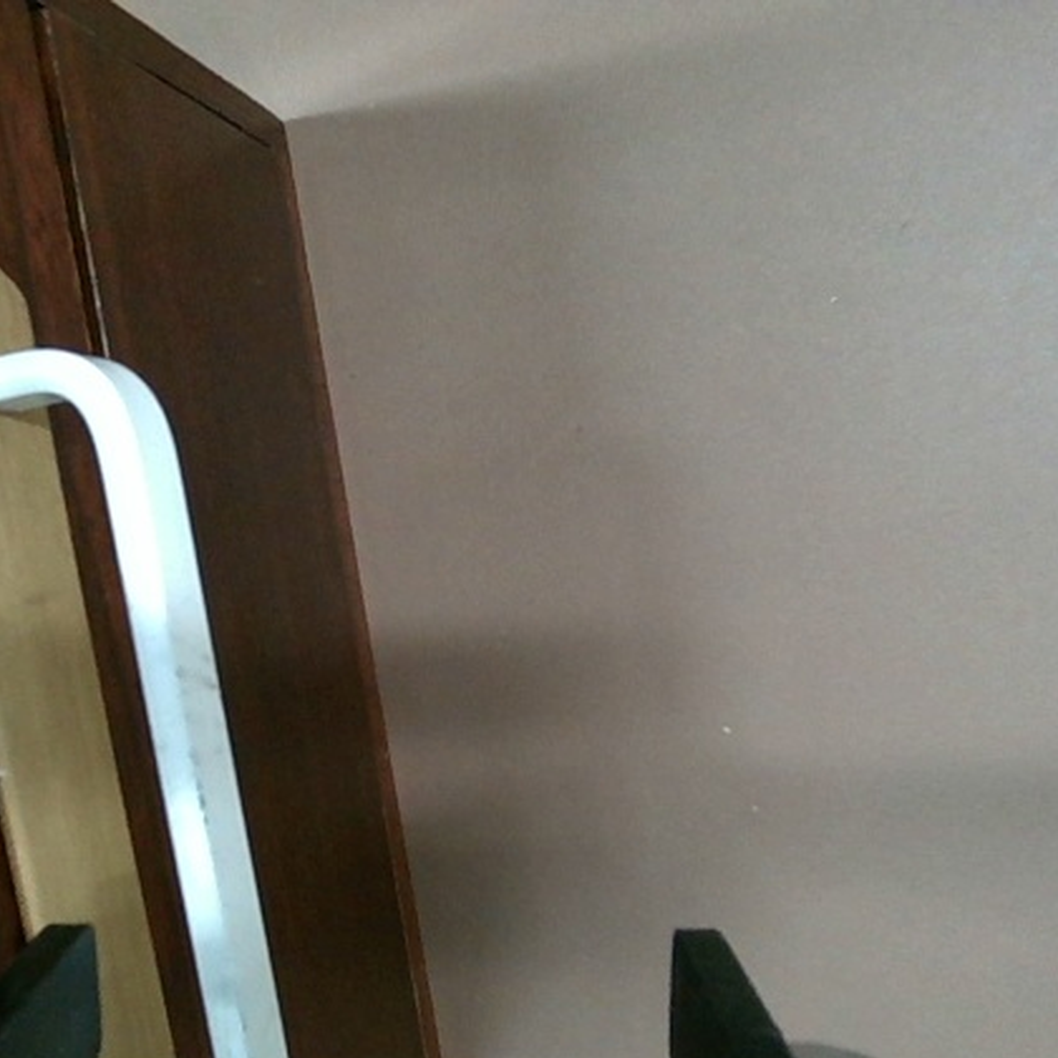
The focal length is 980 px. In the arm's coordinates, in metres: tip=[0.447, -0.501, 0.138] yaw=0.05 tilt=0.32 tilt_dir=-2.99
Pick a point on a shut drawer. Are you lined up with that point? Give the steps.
Shut drawer: pixel (11, 681)
Spot straight below the gripper: (566, 756)
Gap right in the image ~ -0.062 m
Gap up in the image ~ 0.052 m
Image right, in the arm's axes = (cos(yaw), sin(yaw)) = (cos(0.05), sin(0.05)) = (0.999, 0.050)
Image up, in the arm's axes = (-sin(yaw), cos(yaw)) = (-0.050, 0.999)
Move = gap right * image right + gap up * image up = -0.062 * (0.999, 0.050) + 0.052 * (-0.050, 0.999) = (-0.065, 0.049) m
Target = tip + move = (0.447, -0.501) + (-0.065, 0.049) = (0.382, -0.452) m
Length of the move = sqrt((-0.065)**2 + 0.049**2) = 0.081 m
Lined up (within 0.02 m)? 0.081 >= 0.02, so no
